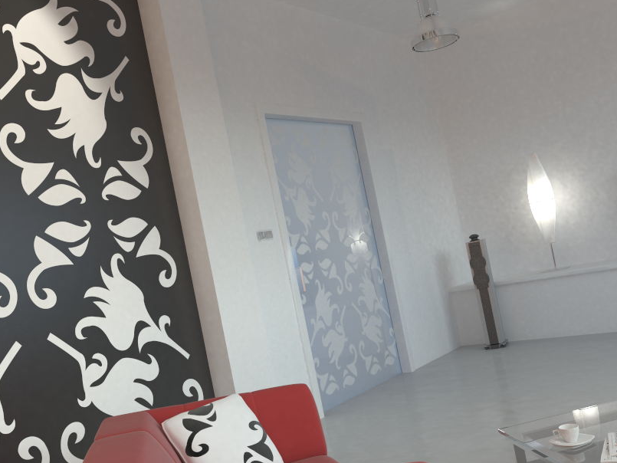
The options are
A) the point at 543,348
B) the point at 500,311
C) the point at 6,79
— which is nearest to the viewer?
the point at 6,79

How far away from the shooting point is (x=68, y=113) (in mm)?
4069

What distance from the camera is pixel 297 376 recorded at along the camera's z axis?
5228mm

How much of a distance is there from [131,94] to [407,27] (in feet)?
12.7

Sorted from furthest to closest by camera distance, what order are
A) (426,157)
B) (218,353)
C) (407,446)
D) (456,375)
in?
(426,157), (456,375), (218,353), (407,446)

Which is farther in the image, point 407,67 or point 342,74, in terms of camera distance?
point 407,67

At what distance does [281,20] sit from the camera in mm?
5932

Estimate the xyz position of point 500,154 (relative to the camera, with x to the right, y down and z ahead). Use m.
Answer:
(2.16, -0.86, 7.63)

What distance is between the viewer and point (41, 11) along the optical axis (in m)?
4.06

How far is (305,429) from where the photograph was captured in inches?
118

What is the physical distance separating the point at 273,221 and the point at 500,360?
8.35ft

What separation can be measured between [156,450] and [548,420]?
1.79 meters

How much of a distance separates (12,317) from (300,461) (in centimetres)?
174

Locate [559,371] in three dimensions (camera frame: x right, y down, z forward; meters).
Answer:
(1.98, 1.10, 5.30)

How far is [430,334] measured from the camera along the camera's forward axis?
6954 millimetres

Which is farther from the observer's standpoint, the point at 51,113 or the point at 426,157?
the point at 426,157

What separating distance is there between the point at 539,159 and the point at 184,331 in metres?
4.66

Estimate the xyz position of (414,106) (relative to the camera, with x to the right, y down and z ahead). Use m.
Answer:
(1.18, -1.40, 7.60)

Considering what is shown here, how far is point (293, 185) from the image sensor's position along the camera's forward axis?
19.0ft

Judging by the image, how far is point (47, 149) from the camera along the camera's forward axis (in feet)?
12.8

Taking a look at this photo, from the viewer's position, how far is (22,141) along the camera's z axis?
150 inches

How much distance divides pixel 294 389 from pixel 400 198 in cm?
417

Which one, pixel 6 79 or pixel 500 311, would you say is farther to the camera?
pixel 500 311
